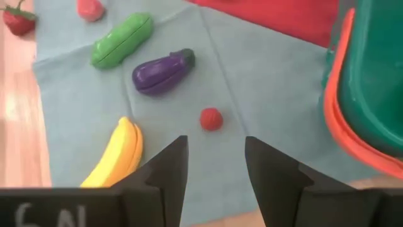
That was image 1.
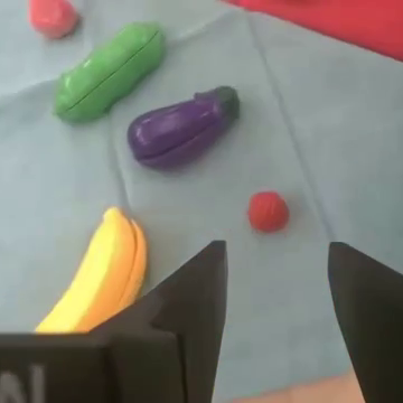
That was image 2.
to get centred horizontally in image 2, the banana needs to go right.
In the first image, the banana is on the left.
